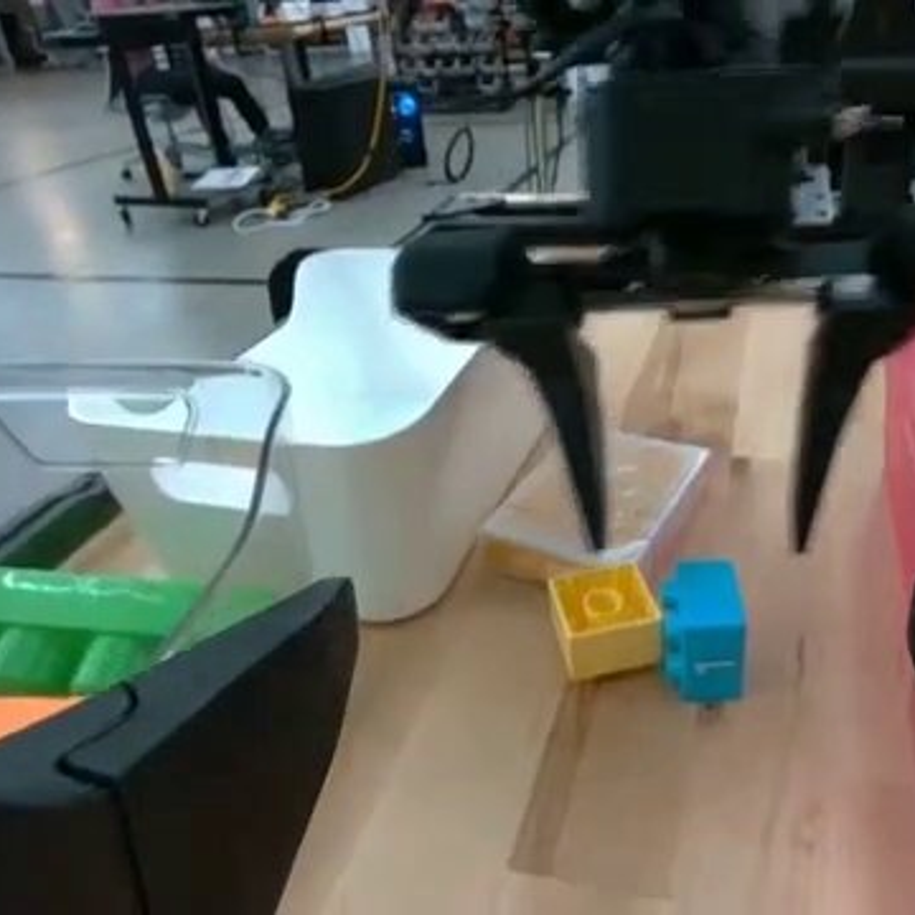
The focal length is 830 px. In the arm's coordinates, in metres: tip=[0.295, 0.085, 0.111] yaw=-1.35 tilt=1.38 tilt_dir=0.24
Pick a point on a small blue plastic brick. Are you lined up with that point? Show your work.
Small blue plastic brick: at (705, 631)
Where the gripper would land, going straight down: below the image
Error right in the image ≈ 0.026 m
Error up in the image ≈ 0.105 m
Image right, in the arm's axes = (cos(yaw), sin(yaw)) = (cos(-1.35), sin(-1.35)) = (0.219, -0.976)
Image up, in the arm's axes = (-sin(yaw), cos(yaw)) = (0.976, 0.219)
Move = error right × image right + error up × image up = 0.026 × (0.219, -0.976) + 0.105 × (0.976, 0.219) = (0.108, -0.002) m
Goal = tip + move = (0.295, 0.085) + (0.108, -0.002) = (0.403, 0.083) m
Distance to move = √(0.108² + (-0.002)²) = 0.108 m
Lined up (within 0.02 m)? 0.108 ≥ 0.02, so no
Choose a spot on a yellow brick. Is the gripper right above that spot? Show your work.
Yellow brick: at (603, 608)
Where the gripper would land, going straight down: below the image
Error right in the image ≈ -0.005 m
Error up in the image ≈ 0.131 m
Image right, in the arm's axes = (cos(yaw), sin(yaw)) = (cos(-1.35), sin(-1.35)) = (0.219, -0.976)
Image up, in the arm's axes = (-sin(yaw), cos(yaw)) = (0.976, 0.219)
Move = error right × image right + error up × image up = -0.005 × (0.219, -0.976) + 0.131 × (0.976, 0.219) = (0.127, 0.034) m
Goal = tip + move = (0.295, 0.085) + (0.127, 0.034) = (0.422, 0.119) m
Distance to move = √(0.127² + 0.034²) = 0.131 m
Lined up (within 0.02 m)? 0.131 ≥ 0.02, so no
